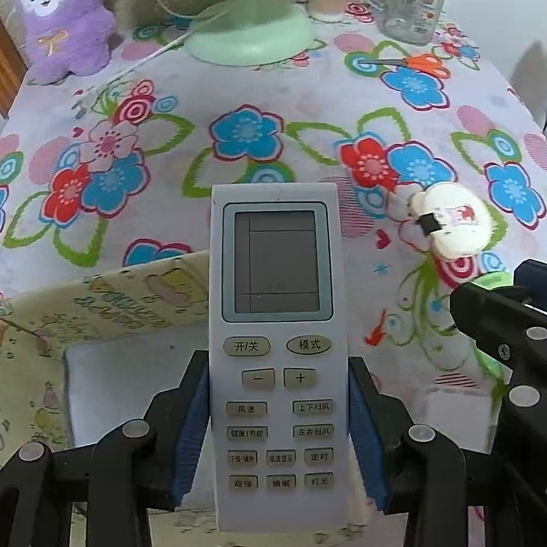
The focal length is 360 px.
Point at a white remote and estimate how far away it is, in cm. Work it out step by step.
Pixel: (276, 314)
Edge pixels: (209, 358), (347, 356)
Size in the image = √((347 − 209)² + (358 − 356)²) = 138 px
Real size ≈ 4.2 cm
Depth = focal length × real size / size in the image = 360 × 4.2 / 138 = 11.0 cm
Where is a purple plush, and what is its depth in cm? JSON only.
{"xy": [68, 23], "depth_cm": 30.9}
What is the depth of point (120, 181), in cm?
31.2
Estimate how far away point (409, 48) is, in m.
0.40
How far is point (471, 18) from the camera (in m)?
0.49
